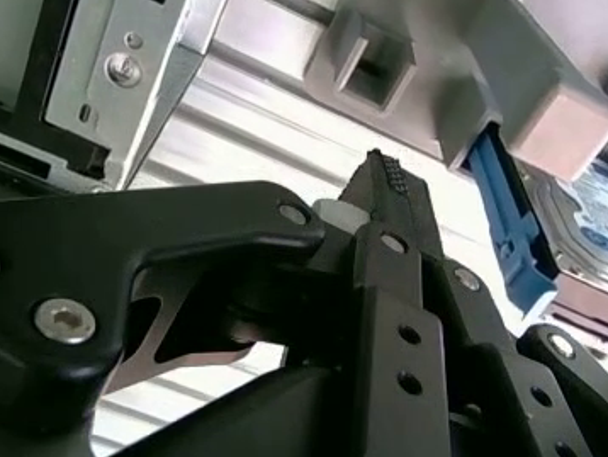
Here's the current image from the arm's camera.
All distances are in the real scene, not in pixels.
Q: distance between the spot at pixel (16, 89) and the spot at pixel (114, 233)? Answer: 12.9 centimetres
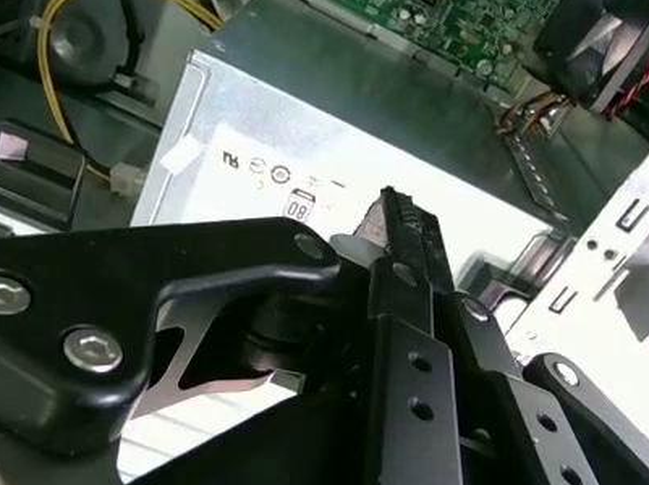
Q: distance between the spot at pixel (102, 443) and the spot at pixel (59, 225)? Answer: 17.4 centimetres
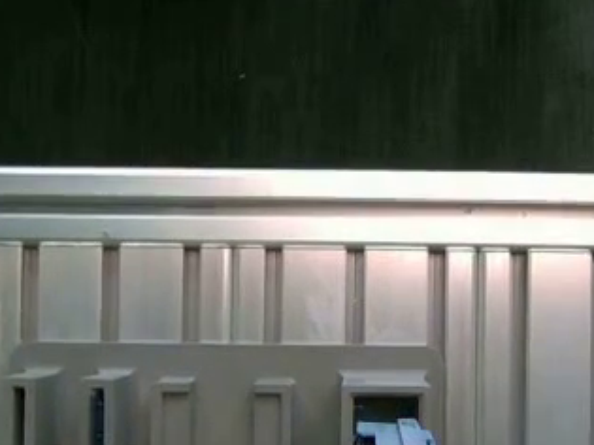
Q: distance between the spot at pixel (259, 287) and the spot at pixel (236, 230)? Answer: 3.0 centimetres
